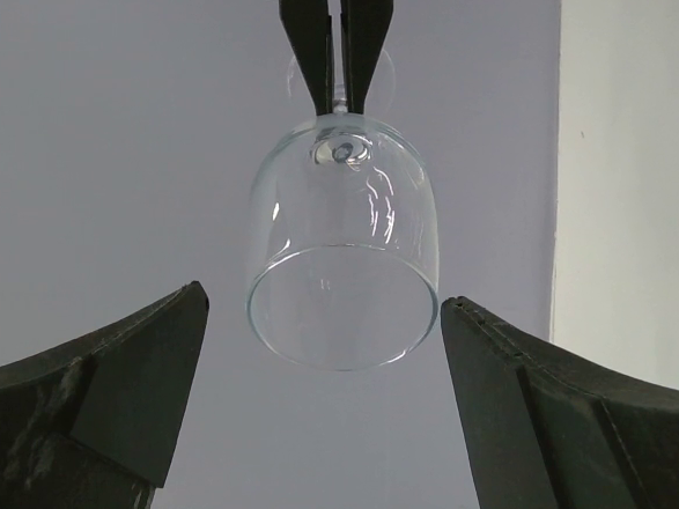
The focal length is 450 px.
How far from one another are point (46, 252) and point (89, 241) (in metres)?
0.06

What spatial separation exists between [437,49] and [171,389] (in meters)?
0.62

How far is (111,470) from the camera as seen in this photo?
0.09 metres

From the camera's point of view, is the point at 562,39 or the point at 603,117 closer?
the point at 603,117

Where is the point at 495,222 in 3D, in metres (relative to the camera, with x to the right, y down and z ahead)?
(0.223, -0.046, 0.648)

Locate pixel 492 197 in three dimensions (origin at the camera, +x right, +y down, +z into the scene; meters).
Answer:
(0.218, -0.082, 0.645)

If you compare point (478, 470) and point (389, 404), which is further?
point (389, 404)

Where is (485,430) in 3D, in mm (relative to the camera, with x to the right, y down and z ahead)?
(35, 42, 109)

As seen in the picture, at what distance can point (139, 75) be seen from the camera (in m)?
0.59

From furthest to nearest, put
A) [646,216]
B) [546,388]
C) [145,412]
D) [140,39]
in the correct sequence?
[140,39] → [646,216] → [145,412] → [546,388]

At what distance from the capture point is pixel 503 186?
0.65 meters

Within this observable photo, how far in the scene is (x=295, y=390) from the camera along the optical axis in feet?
2.12

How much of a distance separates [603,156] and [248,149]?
1.462ft

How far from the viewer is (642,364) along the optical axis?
47.9cm

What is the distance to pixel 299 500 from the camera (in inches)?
25.85

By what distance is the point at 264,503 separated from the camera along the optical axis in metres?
0.65

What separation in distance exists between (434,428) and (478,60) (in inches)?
20.90

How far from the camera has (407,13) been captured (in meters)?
0.62

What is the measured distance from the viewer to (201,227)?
610 mm

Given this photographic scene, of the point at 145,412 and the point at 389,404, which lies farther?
the point at 389,404

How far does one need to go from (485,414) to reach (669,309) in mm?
443

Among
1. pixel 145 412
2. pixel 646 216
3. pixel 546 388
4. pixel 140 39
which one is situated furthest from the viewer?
pixel 140 39

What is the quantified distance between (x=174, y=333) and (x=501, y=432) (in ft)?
0.29
